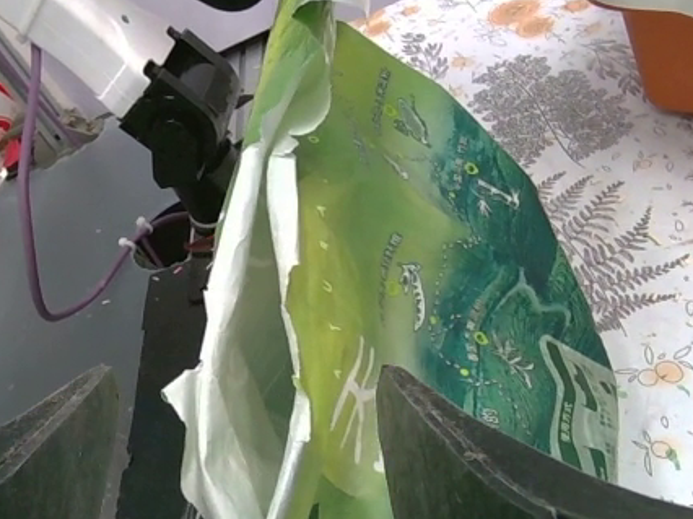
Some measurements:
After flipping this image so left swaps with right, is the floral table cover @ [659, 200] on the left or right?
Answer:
left
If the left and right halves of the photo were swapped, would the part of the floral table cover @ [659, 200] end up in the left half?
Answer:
yes
